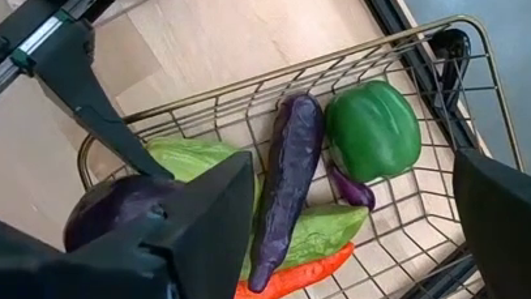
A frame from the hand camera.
### Is the breadth of the green pepper at <375, 132> smaller than 3.3 centimetres? (Y/N)
N

### From the camera, how far is the green pepper at <375, 132>?
Maybe 34.0 centimetres.

### Which is further off, the long eggplant at <290, 180> or the basket at <466, 43>?
The basket, it's more distant.

### How far is the green pepper at <375, 132> from the long eggplant at <290, 180>?
Around 7.8 centimetres, point to point.

